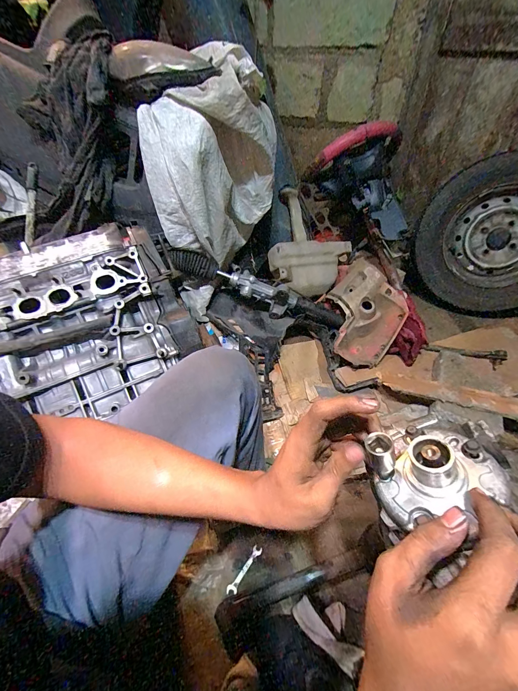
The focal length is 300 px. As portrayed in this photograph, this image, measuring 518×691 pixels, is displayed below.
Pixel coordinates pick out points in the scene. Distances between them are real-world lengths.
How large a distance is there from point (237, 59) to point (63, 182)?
1.861 ft

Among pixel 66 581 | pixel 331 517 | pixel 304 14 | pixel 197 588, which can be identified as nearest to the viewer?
pixel 66 581

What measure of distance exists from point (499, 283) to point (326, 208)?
723 mm

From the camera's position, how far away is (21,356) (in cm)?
65.2

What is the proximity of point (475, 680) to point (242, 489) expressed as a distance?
0.611 ft

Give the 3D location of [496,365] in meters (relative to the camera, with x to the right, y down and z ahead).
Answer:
(0.785, 0.067, 0.982)

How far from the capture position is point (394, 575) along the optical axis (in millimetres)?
193

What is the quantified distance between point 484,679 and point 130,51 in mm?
1064

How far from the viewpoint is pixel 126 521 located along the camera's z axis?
1.193 feet

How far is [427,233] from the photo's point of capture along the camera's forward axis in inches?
47.45

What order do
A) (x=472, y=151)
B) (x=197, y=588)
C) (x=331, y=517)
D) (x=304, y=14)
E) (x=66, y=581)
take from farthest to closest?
(x=472, y=151), (x=304, y=14), (x=331, y=517), (x=197, y=588), (x=66, y=581)

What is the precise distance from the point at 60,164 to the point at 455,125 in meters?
1.332

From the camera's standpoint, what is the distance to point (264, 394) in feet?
3.111

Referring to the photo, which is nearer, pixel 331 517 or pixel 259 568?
pixel 259 568

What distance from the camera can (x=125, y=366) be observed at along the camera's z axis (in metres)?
0.665

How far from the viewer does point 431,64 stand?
1.014 meters

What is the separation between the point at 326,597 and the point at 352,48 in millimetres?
1616

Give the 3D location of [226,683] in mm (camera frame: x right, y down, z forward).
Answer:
(-55, 577, 507)

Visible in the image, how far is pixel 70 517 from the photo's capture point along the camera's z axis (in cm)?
35.0

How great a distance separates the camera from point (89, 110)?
29.85 inches

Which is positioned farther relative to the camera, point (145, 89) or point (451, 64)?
point (451, 64)

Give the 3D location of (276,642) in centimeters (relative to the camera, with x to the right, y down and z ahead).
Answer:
(3.1, 53.2, 53.3)
